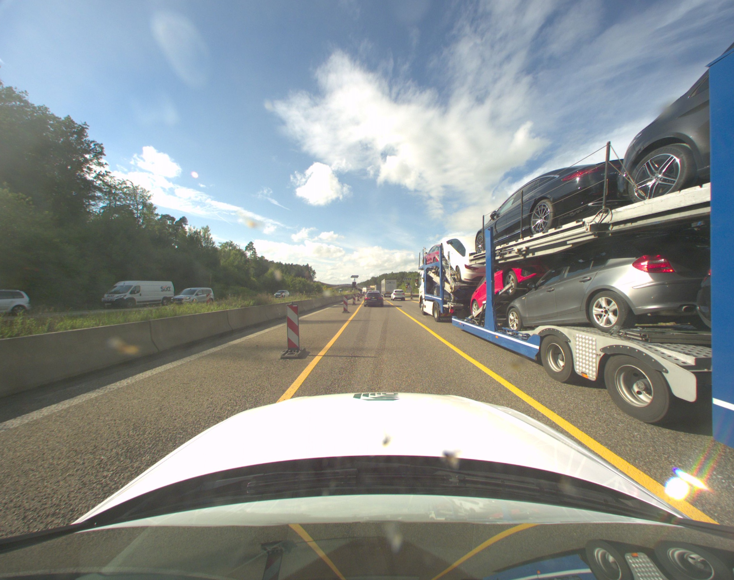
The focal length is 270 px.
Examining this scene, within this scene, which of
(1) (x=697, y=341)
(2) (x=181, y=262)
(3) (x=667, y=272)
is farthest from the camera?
(2) (x=181, y=262)

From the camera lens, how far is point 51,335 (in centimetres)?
479

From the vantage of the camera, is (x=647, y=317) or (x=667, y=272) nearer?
(x=667, y=272)

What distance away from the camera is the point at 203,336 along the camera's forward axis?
8.64 m

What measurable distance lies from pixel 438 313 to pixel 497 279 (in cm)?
683

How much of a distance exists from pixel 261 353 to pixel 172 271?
40032mm

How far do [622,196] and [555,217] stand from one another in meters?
1.53

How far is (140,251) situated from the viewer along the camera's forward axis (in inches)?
1261

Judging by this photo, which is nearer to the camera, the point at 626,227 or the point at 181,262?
the point at 626,227

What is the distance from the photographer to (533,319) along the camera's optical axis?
591cm

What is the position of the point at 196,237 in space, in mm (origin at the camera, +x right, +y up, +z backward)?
(-45830, 13159, -71609)

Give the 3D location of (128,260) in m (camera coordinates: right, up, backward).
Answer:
(-26.10, 2.99, -29.38)

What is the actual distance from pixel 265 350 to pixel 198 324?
3.94m

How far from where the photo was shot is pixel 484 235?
25.6 feet

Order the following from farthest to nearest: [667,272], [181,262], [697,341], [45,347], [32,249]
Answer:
[181,262], [32,249], [45,347], [667,272], [697,341]

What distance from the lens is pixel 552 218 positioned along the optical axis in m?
5.04

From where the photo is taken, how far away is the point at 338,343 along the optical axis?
7871 millimetres

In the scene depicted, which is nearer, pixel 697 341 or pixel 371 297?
pixel 697 341

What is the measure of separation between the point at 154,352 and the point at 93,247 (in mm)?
31387

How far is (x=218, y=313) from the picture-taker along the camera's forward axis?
32.1 feet

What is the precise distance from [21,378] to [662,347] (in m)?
8.77

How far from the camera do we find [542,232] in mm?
5129

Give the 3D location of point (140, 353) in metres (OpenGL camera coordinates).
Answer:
(-5.33, -1.48, -6.33)
